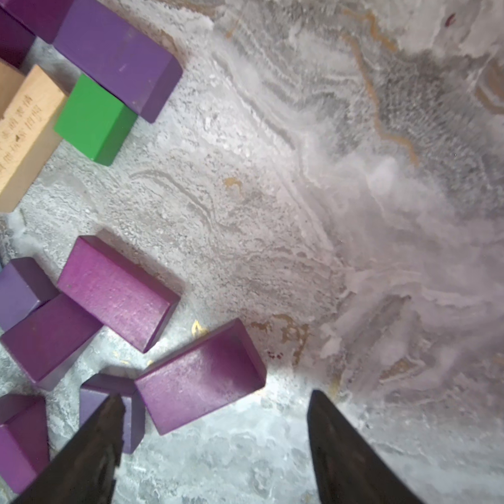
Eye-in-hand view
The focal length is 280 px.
Counting objects from the left edge of the photo, would the purple bar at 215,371 be counted before the purple cube at 103,280?
[A] no
[B] yes
-> A
Which side of the purple bar needs a block so the green block at 94,123 can't slide sideways into it, right or left, from the camera's view?
[A] left
[B] right
-> A
If the gripper needs to retreat from the purple cube at 103,280, does it go right or left from the camera's viewpoint?
[A] right
[B] left
-> A
With y measured downward from the top of the image, whose center has the lower y number, the purple cube at 103,280 or the purple bar?
[A] the purple cube
[B] the purple bar
-> A
